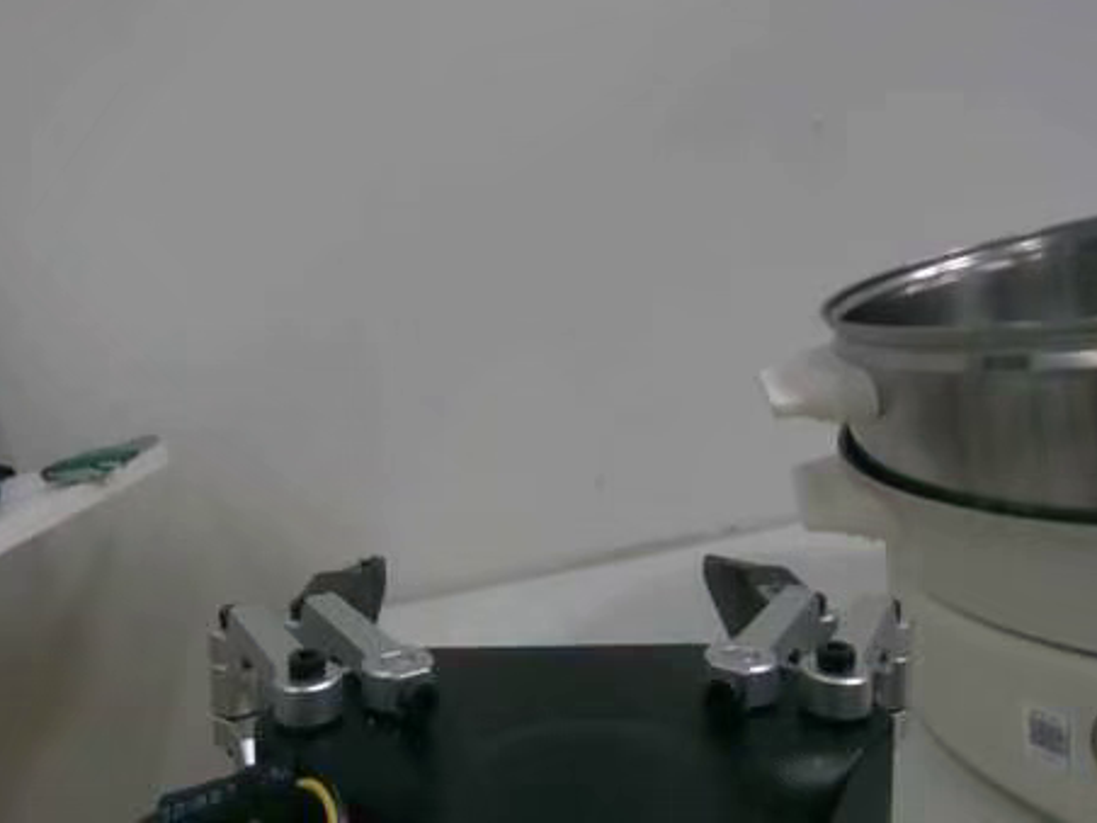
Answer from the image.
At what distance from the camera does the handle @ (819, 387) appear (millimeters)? around 370 mm
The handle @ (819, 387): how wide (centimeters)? around 5.2 cm
